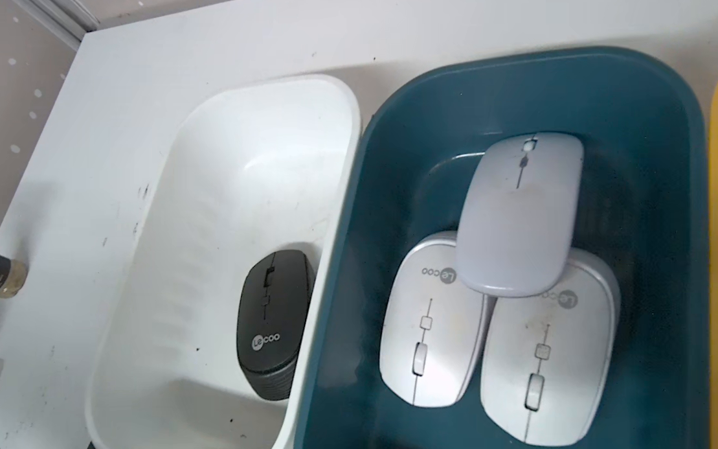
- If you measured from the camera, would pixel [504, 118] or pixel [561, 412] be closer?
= pixel [561, 412]
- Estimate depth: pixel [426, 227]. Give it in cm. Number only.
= 29.1
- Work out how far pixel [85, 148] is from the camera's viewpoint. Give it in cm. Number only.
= 52.4
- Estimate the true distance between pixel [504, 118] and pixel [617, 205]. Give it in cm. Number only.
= 8.0
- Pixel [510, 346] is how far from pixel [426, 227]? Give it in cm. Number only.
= 9.9
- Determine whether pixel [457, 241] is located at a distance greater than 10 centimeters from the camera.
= Yes
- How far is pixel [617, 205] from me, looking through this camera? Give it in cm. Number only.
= 24.4
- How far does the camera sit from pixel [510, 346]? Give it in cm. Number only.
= 21.5
